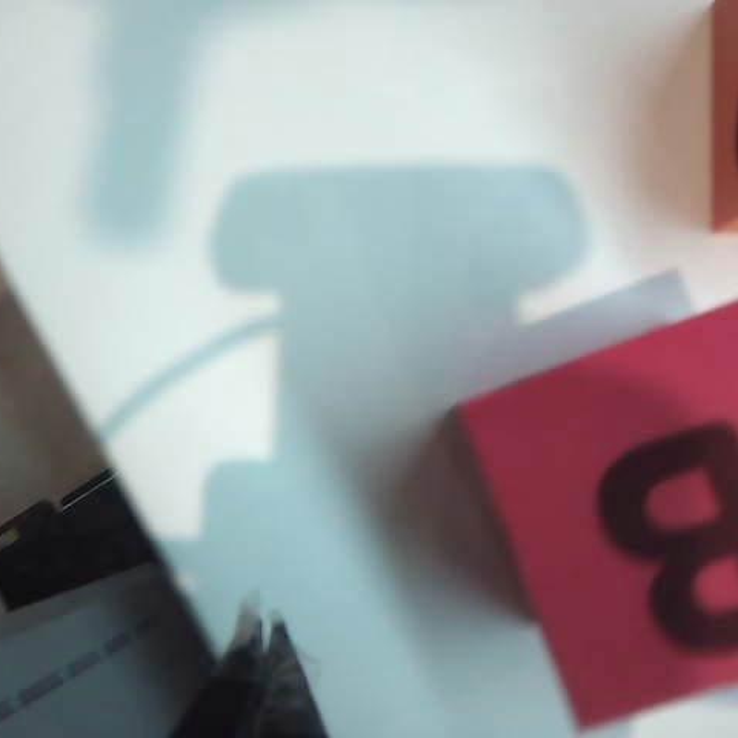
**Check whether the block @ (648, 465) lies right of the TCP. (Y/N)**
Y

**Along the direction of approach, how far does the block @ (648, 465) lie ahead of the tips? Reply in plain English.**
For the fingertips to be even with the block @ (648, 465), the arm must advance 1.6 cm.

